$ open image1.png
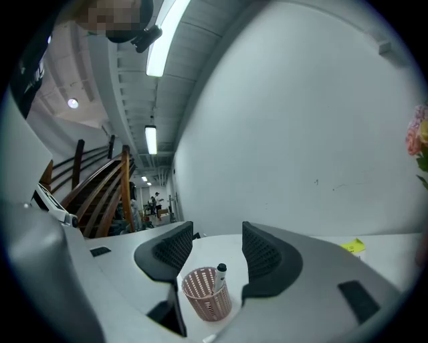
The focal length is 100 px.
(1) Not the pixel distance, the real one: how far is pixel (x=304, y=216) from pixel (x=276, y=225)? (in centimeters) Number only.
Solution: 15.3
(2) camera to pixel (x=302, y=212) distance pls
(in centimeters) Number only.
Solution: 32.8
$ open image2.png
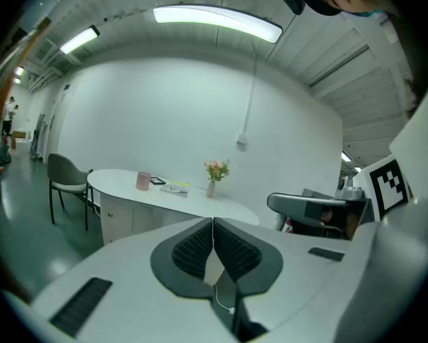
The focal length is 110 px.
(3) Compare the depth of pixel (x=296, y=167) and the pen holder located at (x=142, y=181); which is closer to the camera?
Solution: pen holder located at (x=142, y=181)
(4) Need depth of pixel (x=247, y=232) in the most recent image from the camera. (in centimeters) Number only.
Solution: 7.8
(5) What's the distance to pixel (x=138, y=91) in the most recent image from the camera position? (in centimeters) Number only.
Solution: 95.0
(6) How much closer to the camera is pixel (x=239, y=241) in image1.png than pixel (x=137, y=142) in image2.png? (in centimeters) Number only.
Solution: 56.4
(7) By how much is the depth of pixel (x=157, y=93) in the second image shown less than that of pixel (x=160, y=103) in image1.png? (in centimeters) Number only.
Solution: 57.3
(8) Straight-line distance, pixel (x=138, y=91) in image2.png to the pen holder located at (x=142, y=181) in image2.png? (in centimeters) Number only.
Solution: 119.5
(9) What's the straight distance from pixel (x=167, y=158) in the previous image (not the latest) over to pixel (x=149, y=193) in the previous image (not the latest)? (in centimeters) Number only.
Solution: 194.6
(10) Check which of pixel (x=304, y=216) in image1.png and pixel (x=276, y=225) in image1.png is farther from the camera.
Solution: pixel (x=276, y=225) in image1.png
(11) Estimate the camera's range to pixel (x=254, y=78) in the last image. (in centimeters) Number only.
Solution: 102.6
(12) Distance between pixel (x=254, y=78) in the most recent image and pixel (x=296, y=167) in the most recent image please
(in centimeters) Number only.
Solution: 124.4
